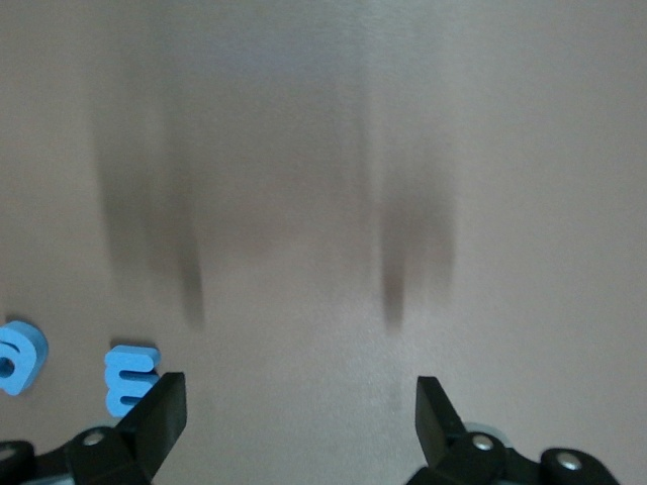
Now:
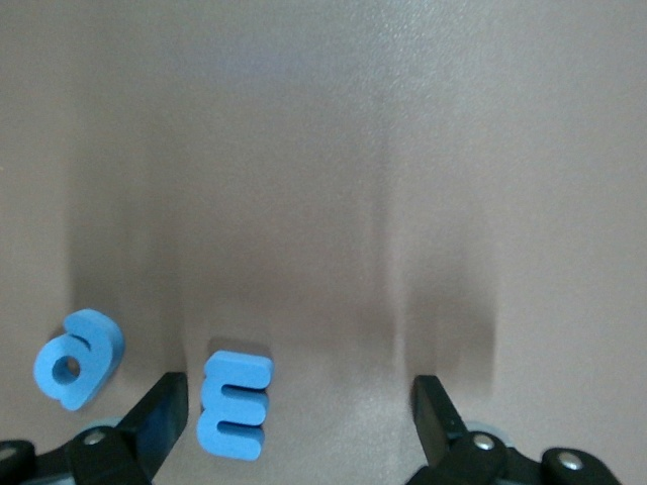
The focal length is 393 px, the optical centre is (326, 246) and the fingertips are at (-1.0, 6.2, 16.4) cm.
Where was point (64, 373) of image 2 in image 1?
[6, 369]
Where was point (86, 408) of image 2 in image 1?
[27, 393]
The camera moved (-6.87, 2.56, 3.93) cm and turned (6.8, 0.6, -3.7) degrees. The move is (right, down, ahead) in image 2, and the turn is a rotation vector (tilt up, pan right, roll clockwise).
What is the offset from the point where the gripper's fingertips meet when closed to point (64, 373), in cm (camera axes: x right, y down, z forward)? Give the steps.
In image 1: (6, 369)
Lens distortion: small
Corrected for the turn = (6, 369) rotated by (-6.8, -0.6, 3.7) degrees = (-24, 401)
Disparity in x = -24 - 64 = -88 px
Pixels from centre = -24 - 326 = -350 px
Depth = (focal length * move right - pixels from centre * move ahead) / disparity = (393 * (-6.87) - (-350) * 3.93) / (-88) = (-2699.91 - (-1375.5)) / (-88) = -1324.41 / (-88) = 15.1 cm
Right of the camera = (x - centre x) * depth / focal length = (64 - 326) * 15.1 / 393 = -10.1 cm
Down from the camera = (y - centre y) * depth / focal length = (373 - 246) * 15.1 / 393 = 4.9 cm
Offset = (right, down, depth) - fingertips = (-10.1, 4.9, 15.1) - (-1.0, 6.2, 16.4) = (-9.1, -1.3, -1.3) cm
Between the fingers? no
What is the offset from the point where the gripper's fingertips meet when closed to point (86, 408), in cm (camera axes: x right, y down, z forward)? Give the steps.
In image 1: (27, 393)
Lens distortion: small
Corrected for the turn = (27, 393) rotated by (-6.8, -0.6, 3.7) degrees = (-6, 429)
Disparity in x = -6 - 86 = -92 px
Pixels from centre = -6 - 326 = -332 px
Depth = (focal length * move right - pixels from centre * move ahead) / disparity = (393 * (-6.87) - (-332) * 3.93) / (-92) = (-2699.91 - (-1304.76)) / (-92) = -1395.15 / (-92) = 15.2 cm
Right of the camera = (x - centre x) * depth / focal length = (86 - 326) * 15.2 / 393 = -9.3 cm
Down from the camera = (y - centre y) * depth / focal length = (408 - 246) * 15.2 / 393 = 6.3 cm
Offset = (right, down, depth) - fingertips = (-9.3, 6.3, 15.2) - (-1.0, 6.2, 16.4) = (-8.3, 0.1, -1.2) cm
Between the fingers? no
